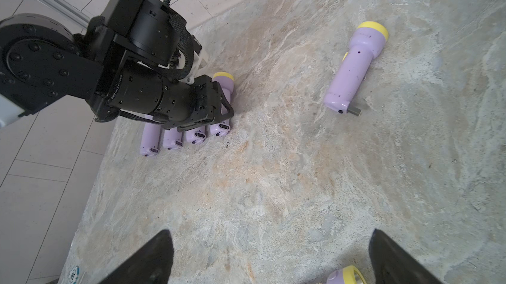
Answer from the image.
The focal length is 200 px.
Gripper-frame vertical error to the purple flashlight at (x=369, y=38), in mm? Up 64 mm.
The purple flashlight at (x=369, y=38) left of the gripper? No.
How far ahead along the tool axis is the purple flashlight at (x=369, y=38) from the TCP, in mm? 240 mm.
